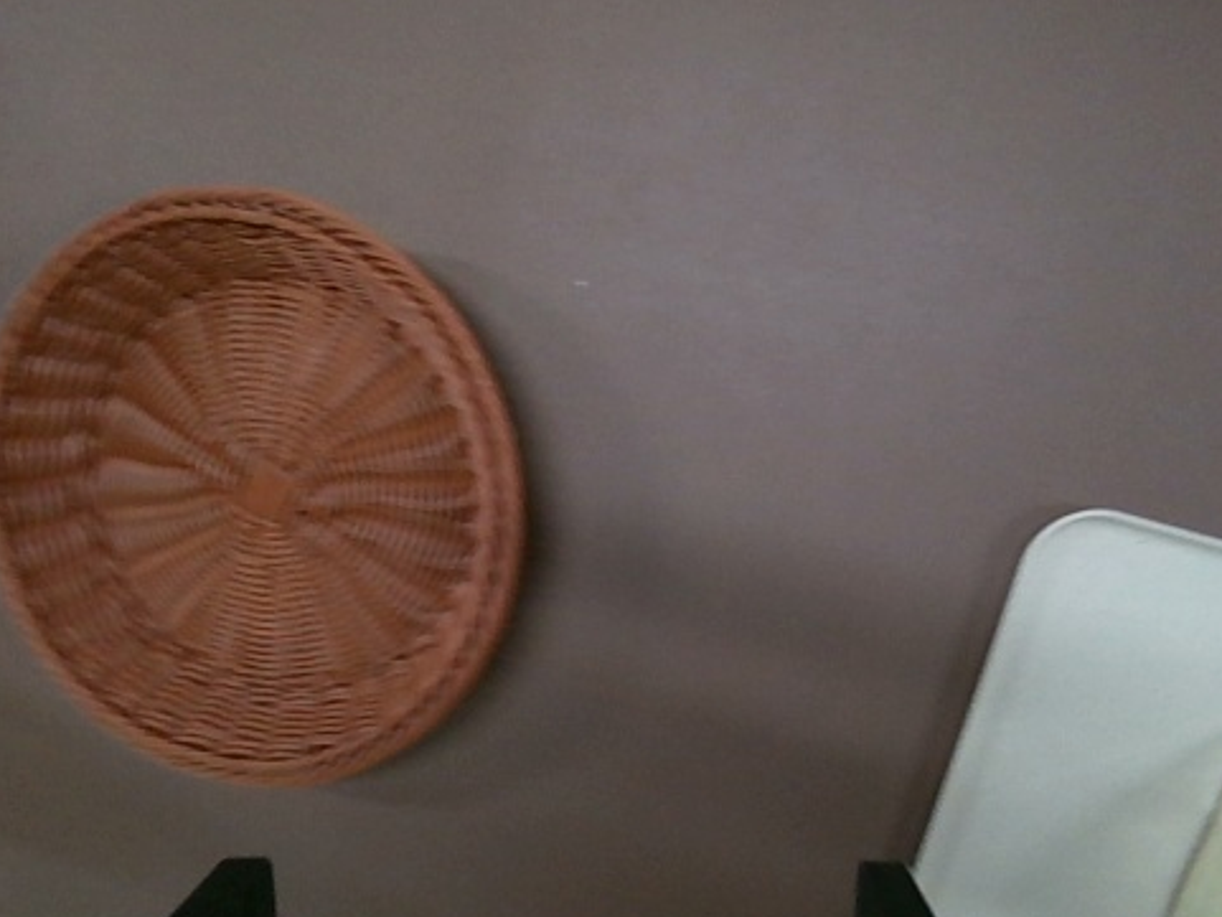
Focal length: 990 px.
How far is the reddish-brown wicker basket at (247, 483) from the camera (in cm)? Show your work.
Physical size ≈ 28.4 cm
Edge pixels: (251, 196), (251, 781)
Apparent size = 781 − 196 = 585 px
Depth = focal length × physical size / apparent size = 990 × 28.4 / 585 = 48.1 cm
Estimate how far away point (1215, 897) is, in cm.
48.5
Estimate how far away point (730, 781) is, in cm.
51.9
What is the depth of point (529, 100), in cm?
47.9
